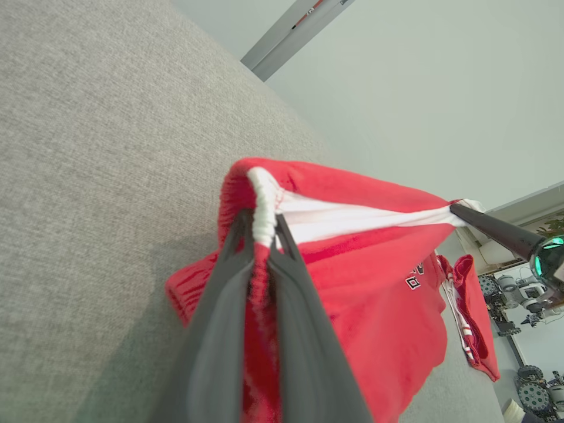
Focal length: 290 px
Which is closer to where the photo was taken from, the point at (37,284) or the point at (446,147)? point at (37,284)
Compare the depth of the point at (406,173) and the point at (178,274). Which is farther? point at (406,173)
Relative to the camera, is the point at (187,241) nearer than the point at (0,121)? No.
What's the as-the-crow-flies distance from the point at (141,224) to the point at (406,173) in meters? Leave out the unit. 0.937
